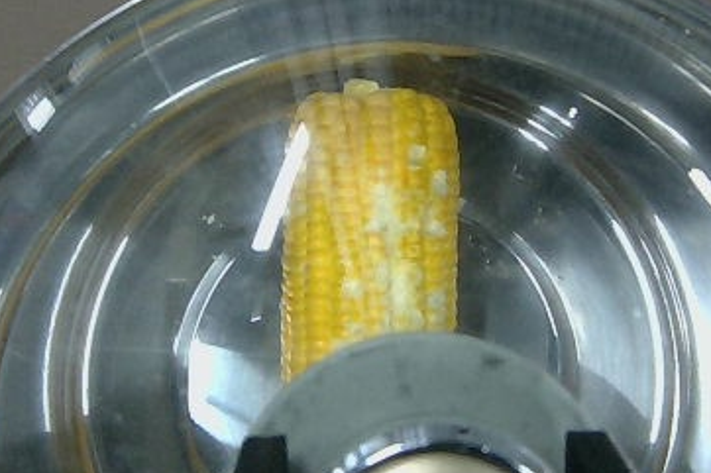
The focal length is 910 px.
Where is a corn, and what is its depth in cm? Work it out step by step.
Location: (374, 201)
Endpoints: (285, 229), (456, 233)
Size in the image = √((456 − 285)² + (233 − 229)²) = 171 px
Real size ≈ 4.8 cm
Distance = focal length × real size ÷ size in the image = 910 × 4.8 ÷ 171 = 25.5 cm
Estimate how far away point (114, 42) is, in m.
0.22
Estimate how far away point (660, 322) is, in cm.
28.4
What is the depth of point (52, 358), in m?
0.25
